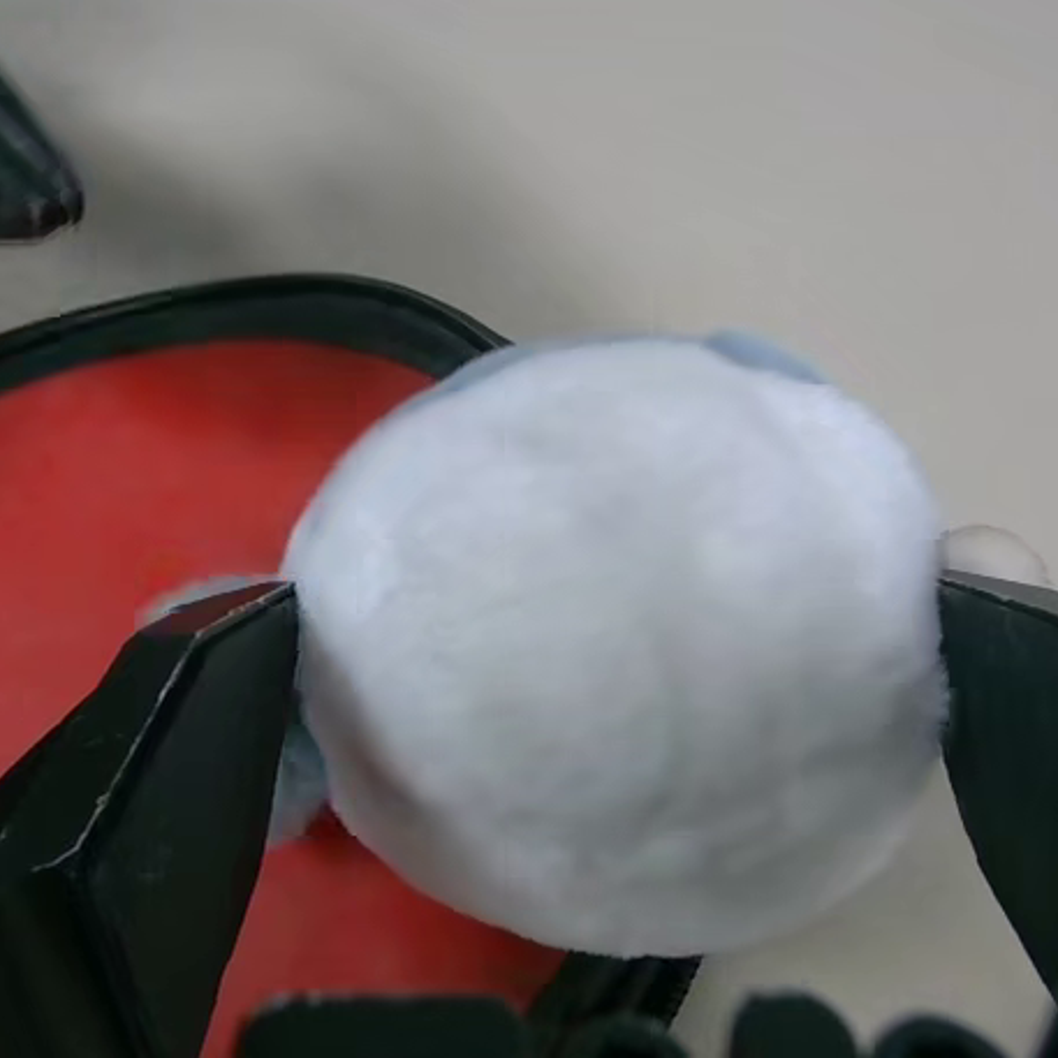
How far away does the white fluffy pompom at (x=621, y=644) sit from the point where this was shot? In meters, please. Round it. 0.08 meters
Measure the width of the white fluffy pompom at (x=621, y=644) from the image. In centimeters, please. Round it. 6 centimeters
